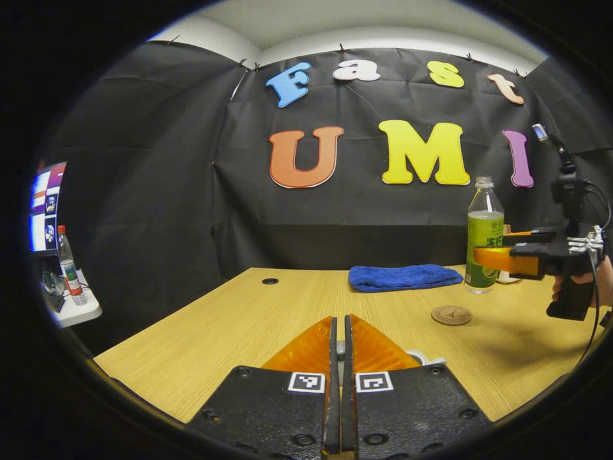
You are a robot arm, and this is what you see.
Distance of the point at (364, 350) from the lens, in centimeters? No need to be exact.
9
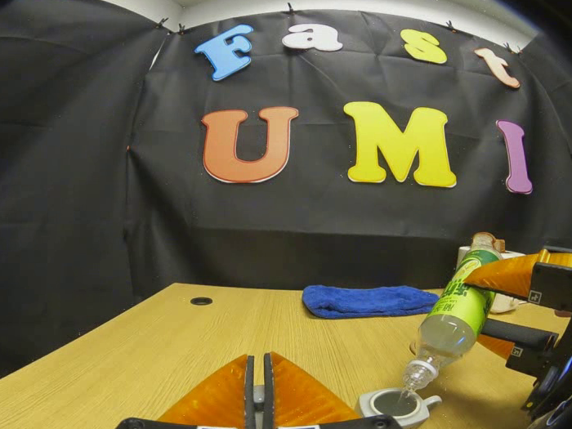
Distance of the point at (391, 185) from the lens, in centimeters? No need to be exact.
69
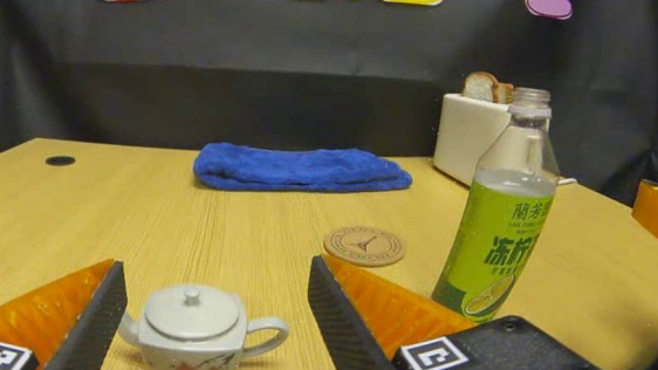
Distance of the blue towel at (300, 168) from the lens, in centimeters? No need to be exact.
58
